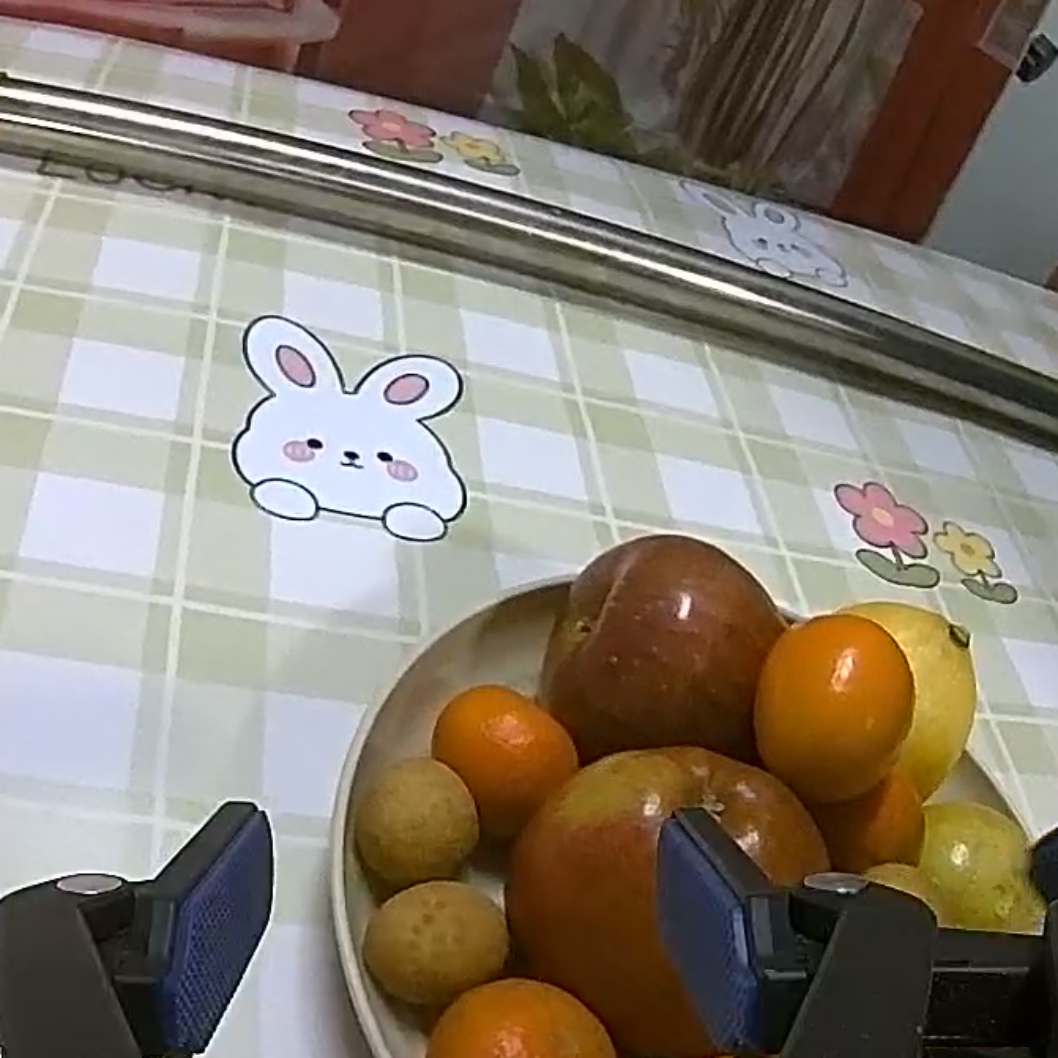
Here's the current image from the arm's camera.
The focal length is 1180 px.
Q: Where, right or left, would the plate seen at (369,748) be in a left-right mirrored copy of the picture?
A) right
B) left
A: A
Q: The plate seen at (369,748) would end up on which side, left or right, if the picture were turned through 360°?
A) left
B) right
A: A
